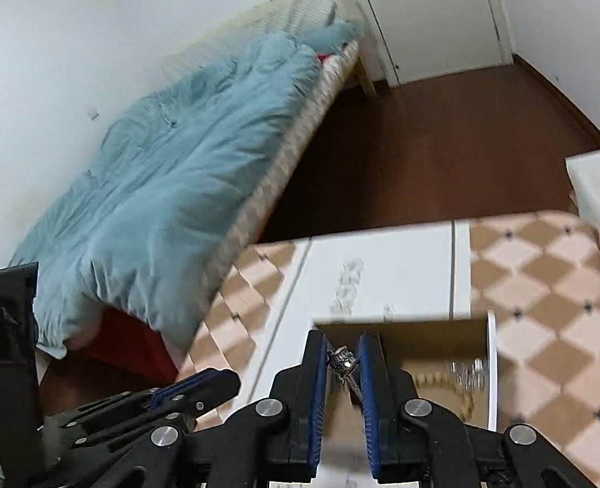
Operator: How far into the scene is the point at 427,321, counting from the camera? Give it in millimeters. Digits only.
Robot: 285
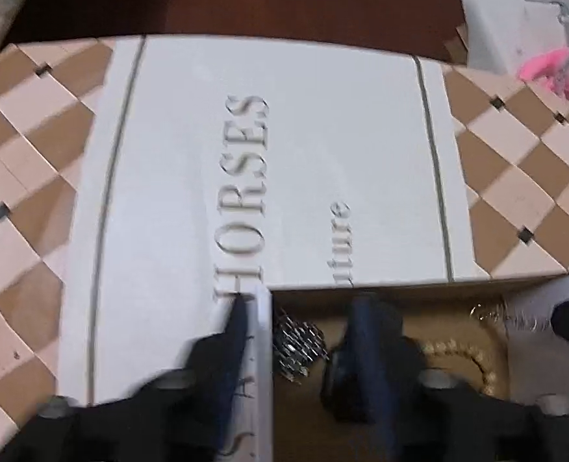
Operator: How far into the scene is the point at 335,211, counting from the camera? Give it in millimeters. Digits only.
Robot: 256
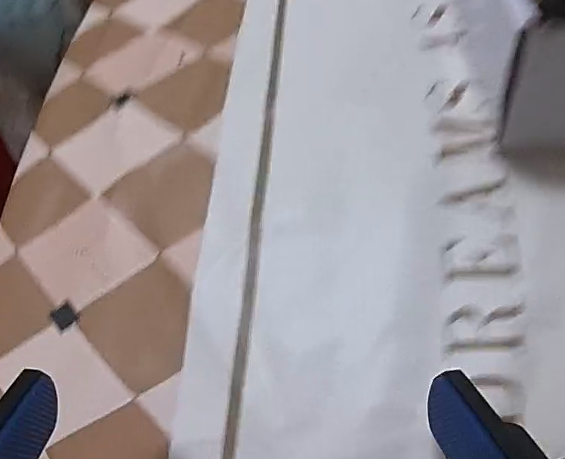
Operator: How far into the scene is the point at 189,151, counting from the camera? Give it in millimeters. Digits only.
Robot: 211
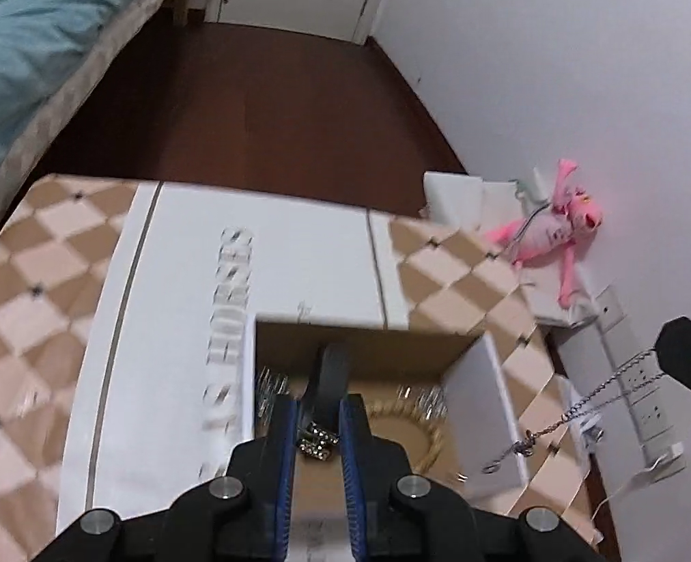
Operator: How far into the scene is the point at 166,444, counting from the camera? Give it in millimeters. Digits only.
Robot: 250
